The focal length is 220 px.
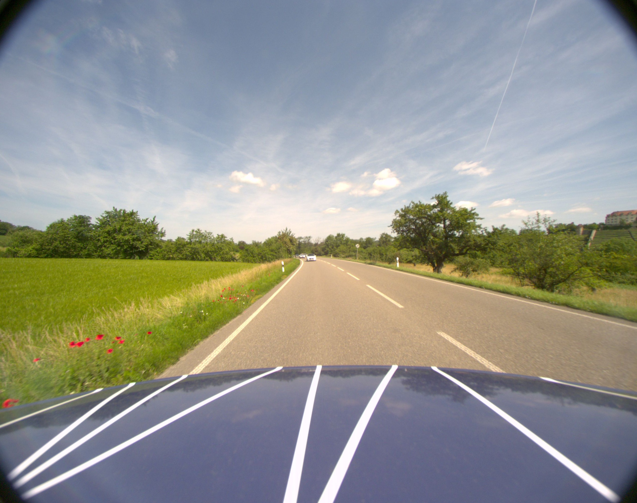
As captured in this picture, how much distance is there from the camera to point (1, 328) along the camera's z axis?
667 centimetres

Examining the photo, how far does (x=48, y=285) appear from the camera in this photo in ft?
43.7

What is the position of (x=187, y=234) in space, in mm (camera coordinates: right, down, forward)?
(-25778, -3710, 43699)

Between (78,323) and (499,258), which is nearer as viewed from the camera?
(78,323)

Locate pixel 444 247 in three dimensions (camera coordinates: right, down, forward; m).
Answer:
(11.53, -0.61, 20.59)

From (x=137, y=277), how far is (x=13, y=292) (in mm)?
6225

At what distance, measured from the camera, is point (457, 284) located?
10.2 metres

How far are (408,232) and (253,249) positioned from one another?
121ft

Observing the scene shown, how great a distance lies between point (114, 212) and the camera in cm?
3812

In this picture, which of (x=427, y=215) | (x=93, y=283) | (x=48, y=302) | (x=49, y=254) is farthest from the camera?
(x=49, y=254)

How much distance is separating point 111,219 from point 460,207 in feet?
173

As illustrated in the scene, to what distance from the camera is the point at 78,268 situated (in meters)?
20.9

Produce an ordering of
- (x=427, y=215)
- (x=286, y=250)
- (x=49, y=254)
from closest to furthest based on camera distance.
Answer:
(x=427, y=215) < (x=49, y=254) < (x=286, y=250)

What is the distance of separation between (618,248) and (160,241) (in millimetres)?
127179

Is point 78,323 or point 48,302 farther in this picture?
point 48,302

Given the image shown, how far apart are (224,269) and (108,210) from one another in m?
29.3

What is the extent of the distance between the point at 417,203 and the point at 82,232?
48967 millimetres

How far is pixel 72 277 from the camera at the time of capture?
1633cm

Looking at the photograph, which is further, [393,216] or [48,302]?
[393,216]

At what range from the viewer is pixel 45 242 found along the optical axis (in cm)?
3328

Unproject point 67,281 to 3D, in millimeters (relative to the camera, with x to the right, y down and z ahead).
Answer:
(-16342, 1805, 14516)

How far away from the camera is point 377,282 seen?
37.1 ft

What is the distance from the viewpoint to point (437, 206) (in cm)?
2131
